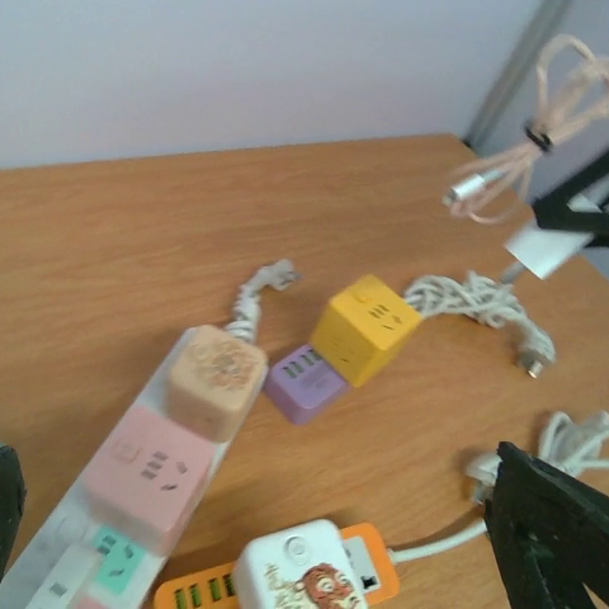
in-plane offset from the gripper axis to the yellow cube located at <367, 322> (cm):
right by 8.8 / down by 11.3
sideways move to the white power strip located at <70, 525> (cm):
left by 11.6
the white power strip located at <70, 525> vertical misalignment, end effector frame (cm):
down by 19.2
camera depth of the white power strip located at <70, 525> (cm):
31.2
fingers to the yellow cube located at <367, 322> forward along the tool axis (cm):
27.2
